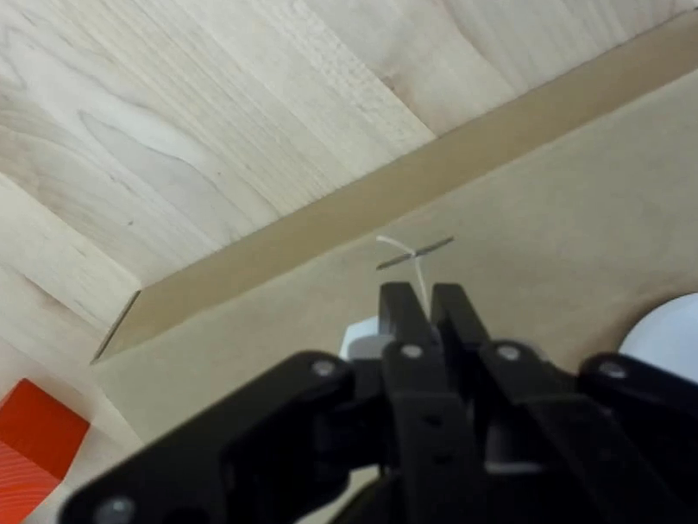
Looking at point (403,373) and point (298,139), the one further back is point (298,139).
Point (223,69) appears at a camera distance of 30.9 cm.
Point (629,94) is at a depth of 25.2 cm.
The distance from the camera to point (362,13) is 30.4 cm.
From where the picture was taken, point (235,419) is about 10.3 cm away.
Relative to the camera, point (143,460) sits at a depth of 9.2 cm.
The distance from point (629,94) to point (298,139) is 15.2 cm.
